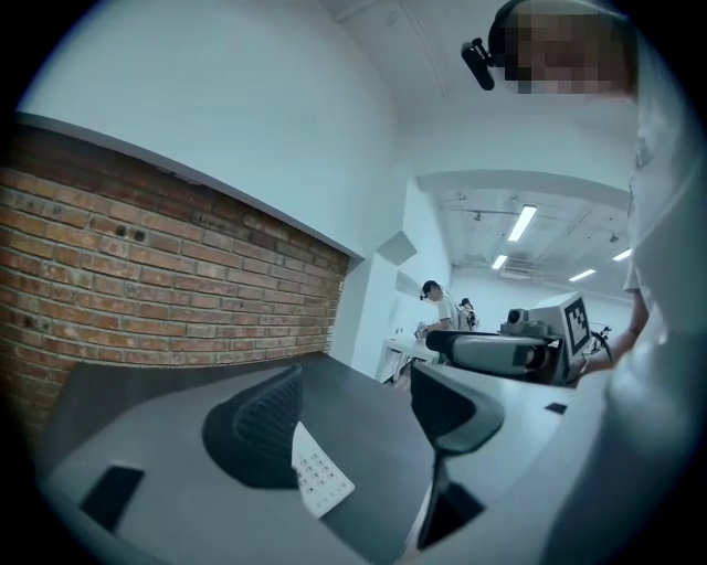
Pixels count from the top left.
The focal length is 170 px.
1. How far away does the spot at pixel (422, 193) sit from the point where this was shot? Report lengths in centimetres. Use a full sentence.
The spot at pixel (422, 193) sits 125.1 centimetres from the camera.
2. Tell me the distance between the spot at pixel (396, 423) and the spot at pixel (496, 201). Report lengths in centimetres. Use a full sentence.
The distance separating the spot at pixel (396, 423) and the spot at pixel (496, 201) is roughly 313.9 centimetres.
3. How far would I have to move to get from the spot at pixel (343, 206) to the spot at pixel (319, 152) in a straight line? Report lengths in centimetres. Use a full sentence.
The distance from the spot at pixel (343, 206) to the spot at pixel (319, 152) is 29.0 centimetres.
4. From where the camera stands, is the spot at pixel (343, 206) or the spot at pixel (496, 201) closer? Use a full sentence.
Of the spot at pixel (343, 206) and the spot at pixel (496, 201), nearest the camera position is the spot at pixel (343, 206).
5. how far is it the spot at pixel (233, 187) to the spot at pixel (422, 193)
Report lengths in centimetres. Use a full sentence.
As the crow flies, the spot at pixel (233, 187) to the spot at pixel (422, 193) is 135.1 centimetres.
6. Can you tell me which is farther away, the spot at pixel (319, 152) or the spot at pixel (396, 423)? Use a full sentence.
As for the spot at pixel (319, 152) and the spot at pixel (396, 423), the farther away is the spot at pixel (319, 152).
